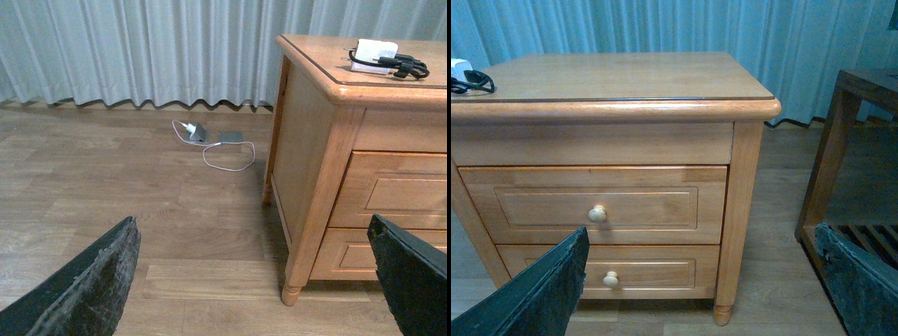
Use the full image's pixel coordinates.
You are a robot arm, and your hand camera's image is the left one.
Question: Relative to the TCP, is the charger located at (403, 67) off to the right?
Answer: yes

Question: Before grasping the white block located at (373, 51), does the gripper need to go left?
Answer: no

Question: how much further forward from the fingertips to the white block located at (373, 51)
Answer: 30.9cm

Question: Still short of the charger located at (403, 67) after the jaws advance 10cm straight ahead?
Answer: yes

